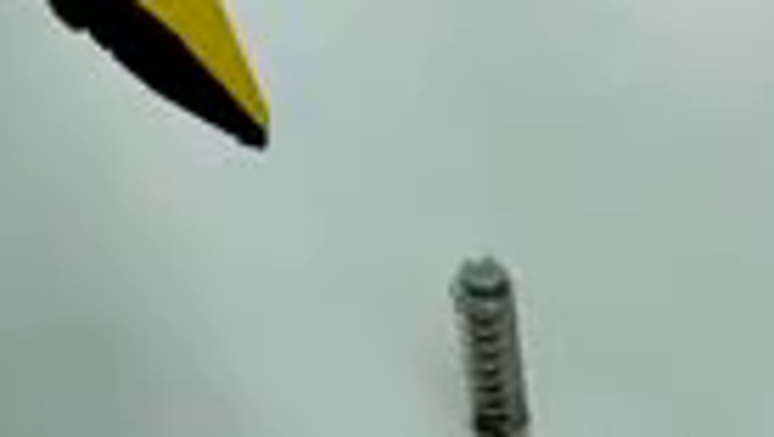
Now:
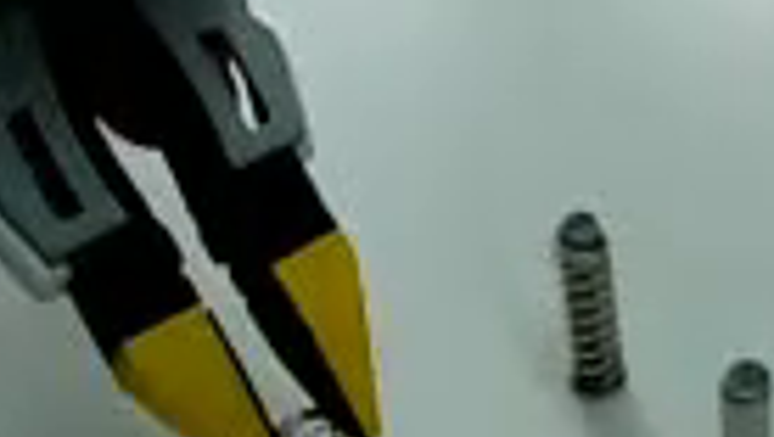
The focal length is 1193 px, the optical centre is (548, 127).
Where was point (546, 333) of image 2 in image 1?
[446, 369]
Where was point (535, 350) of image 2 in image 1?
[434, 382]
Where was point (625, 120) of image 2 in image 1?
[545, 125]
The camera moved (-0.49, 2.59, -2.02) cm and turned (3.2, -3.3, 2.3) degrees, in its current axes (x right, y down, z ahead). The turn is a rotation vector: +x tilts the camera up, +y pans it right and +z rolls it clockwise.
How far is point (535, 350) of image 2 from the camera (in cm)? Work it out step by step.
Match in image 1: (434, 382)
Lens distortion: small
With the camera's turn undone = (434, 382) rotated by (-3.2, 3.3, -2.3) degrees = (514, 455)
Shift in y = 455 − 350 = 105 px
Pixels from centre = 455 − 127 = 328 px
Depth = (focal length × move down − pixels from centre × move ahead) / shift = (1193 × 2.59 − 328 × (-2.02)) / 105 = (3089.87 − (-662.56)) / 105 = 3752.43 / 105 = 35.7 cm
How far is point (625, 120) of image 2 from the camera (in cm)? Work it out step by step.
Match in image 1: (545, 125)
Lens distortion: small
With the camera's turn undone = (545, 125) rotated by (-3.2, 3.3, -2.3) degrees = (615, 190)
Shift in y = 190 − 120 = 70 px
Pixels from centre = 190 − 127 = 63 px
Depth = (focal length × move down − pixels from centre × move ahead) / shift = (1193 × 2.59 − 63 × (-2.02)) / 70 = (3089.87 − (-127.26)) / 70 = 3217.13 / 70 = 46.0 cm
